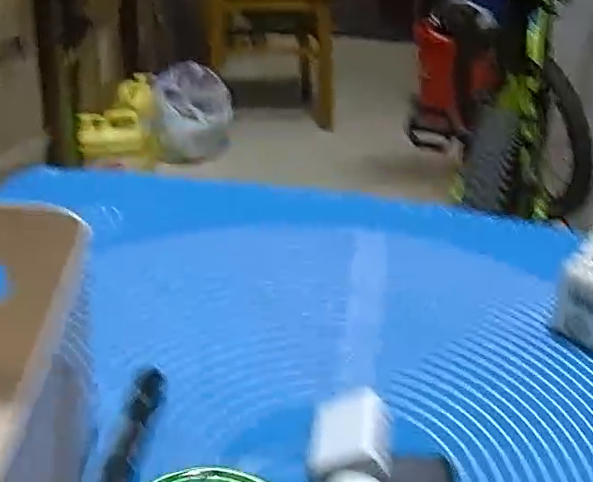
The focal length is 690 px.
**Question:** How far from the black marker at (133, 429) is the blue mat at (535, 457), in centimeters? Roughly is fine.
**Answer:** 23 cm

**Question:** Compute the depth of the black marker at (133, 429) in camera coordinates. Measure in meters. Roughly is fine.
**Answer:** 0.34 m

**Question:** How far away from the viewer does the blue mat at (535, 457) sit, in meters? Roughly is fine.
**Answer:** 0.36 m

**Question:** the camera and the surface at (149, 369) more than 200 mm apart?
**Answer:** yep

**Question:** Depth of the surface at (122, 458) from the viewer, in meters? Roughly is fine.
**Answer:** 0.33 m

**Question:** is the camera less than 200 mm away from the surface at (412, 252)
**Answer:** nope

